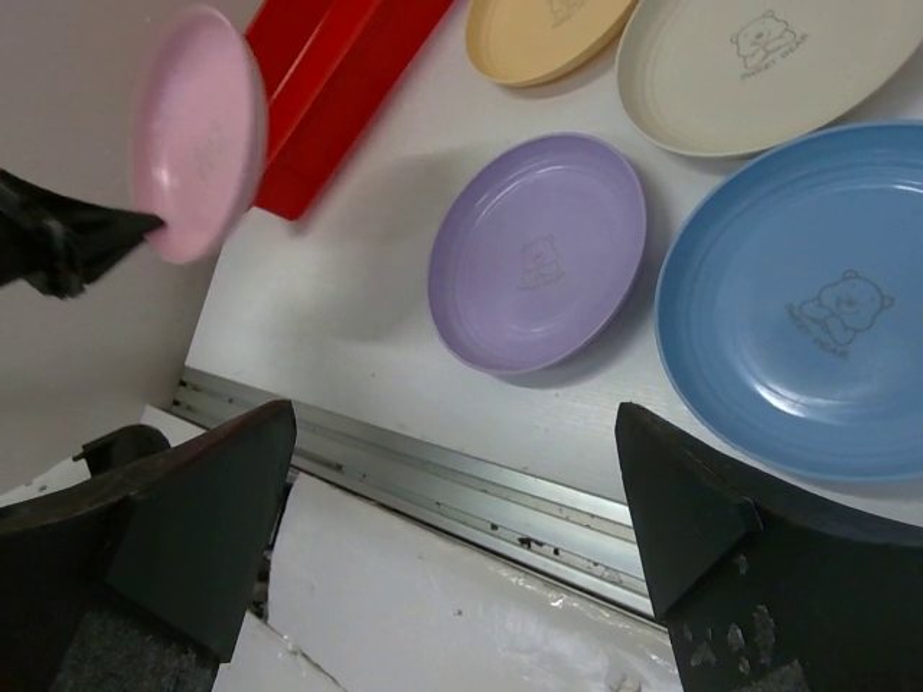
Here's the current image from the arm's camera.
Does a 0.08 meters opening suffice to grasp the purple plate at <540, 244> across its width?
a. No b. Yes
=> a
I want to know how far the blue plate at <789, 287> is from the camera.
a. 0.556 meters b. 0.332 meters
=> b
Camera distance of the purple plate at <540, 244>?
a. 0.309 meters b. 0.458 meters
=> b
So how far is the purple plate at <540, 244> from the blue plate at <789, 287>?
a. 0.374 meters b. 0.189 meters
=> b
